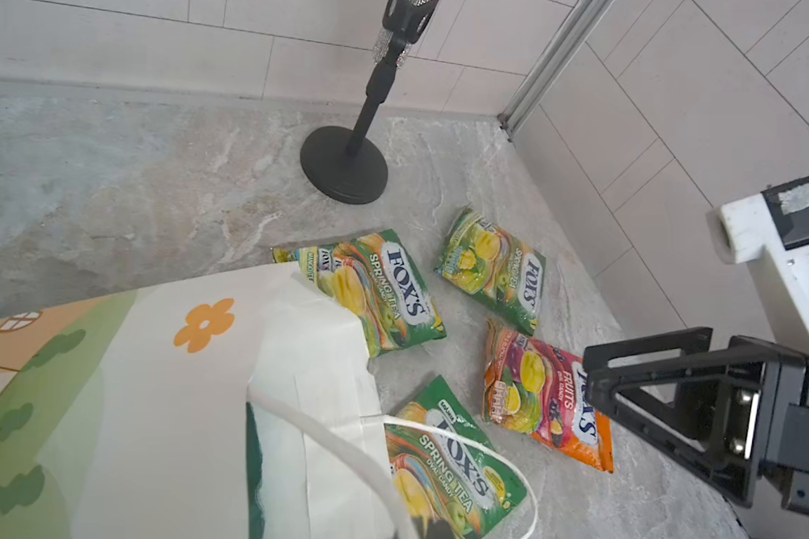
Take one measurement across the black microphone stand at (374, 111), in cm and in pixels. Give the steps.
Actual size ≈ 22.7 cm
Endpoints: (327, 195), (437, 3)
Size in the image = sqrt((437 - 327)^2 + (195 - 3)^2) = 221 px
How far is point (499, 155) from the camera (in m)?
0.758
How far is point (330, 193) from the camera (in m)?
0.552
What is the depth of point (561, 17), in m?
0.739
